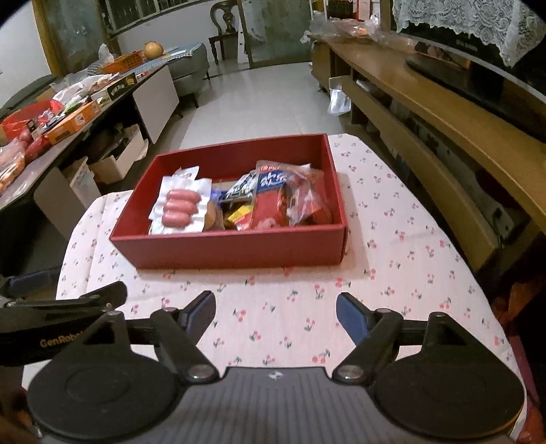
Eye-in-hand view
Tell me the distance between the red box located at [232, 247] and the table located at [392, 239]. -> Roughly 20.3 centimetres in a straight line.
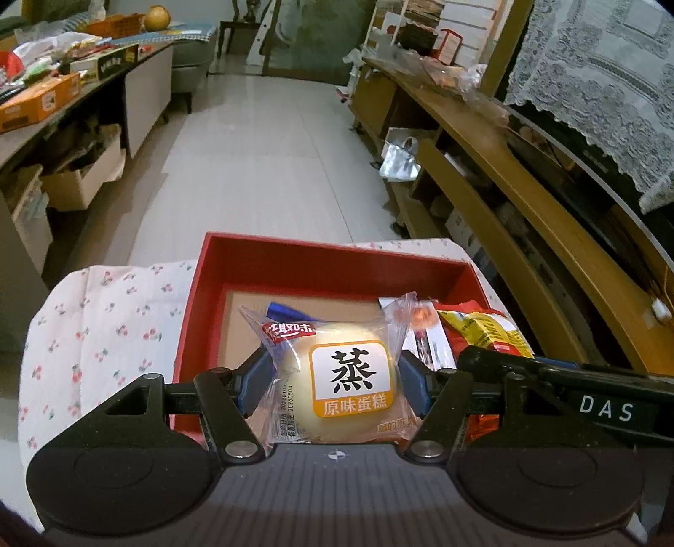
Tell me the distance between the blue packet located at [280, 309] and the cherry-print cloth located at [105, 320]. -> Roughly 18.5 centimetres in a straight line.
